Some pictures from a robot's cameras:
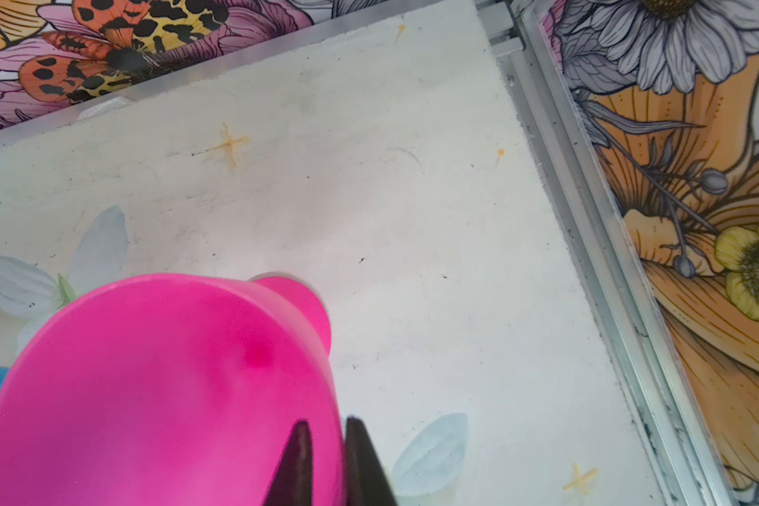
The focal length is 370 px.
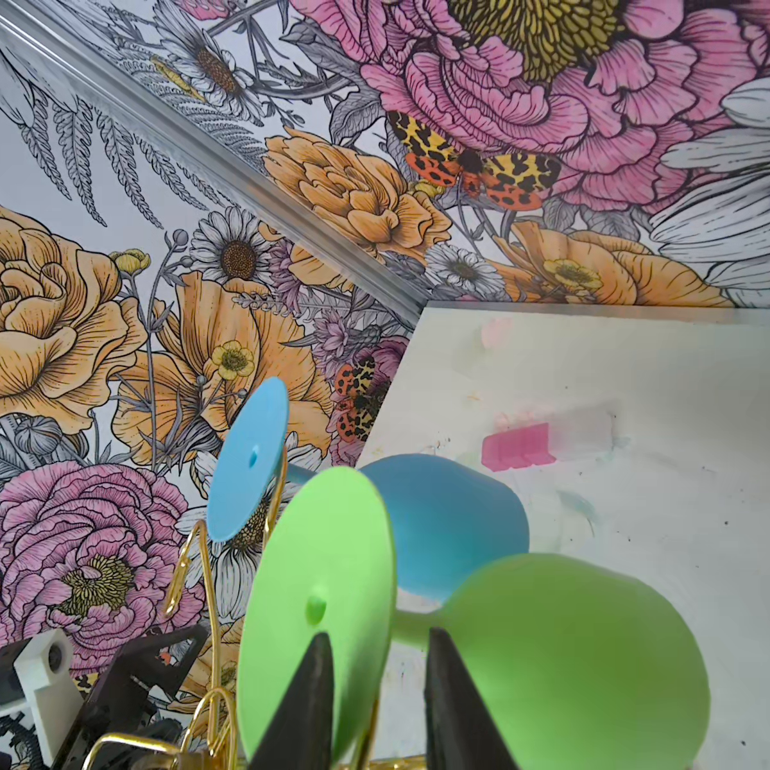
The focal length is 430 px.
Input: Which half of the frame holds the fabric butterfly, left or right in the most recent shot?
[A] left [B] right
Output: B
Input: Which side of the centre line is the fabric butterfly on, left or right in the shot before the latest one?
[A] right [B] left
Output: B
